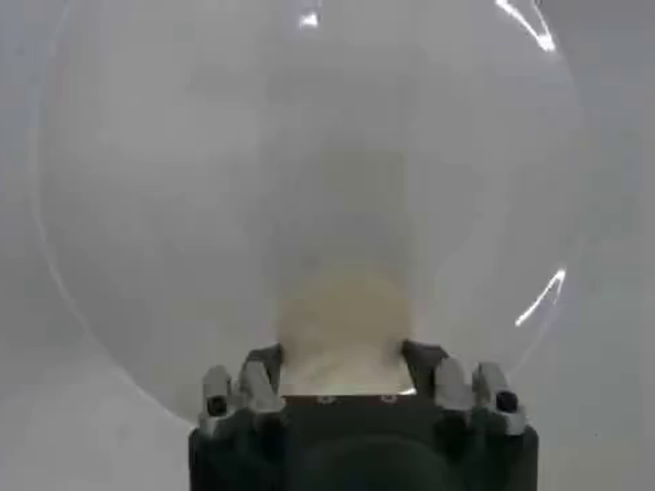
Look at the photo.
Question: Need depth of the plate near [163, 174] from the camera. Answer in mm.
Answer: Looks like 228 mm.

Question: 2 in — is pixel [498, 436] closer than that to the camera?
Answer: No.

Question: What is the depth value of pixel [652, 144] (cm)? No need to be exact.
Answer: Around 32 cm.

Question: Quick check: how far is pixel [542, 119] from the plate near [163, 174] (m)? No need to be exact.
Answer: About 0.23 m apart.

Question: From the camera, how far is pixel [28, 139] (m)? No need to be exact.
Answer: It's about 0.22 m away.

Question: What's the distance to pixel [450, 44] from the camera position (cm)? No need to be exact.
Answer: Pixel [450, 44] sits about 27 cm away.

